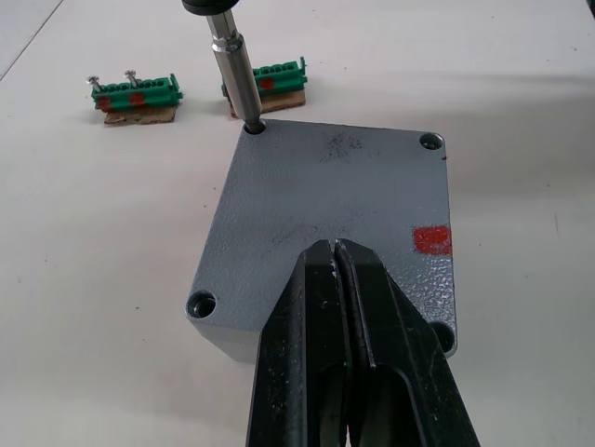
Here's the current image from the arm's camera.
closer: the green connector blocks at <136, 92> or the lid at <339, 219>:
The lid
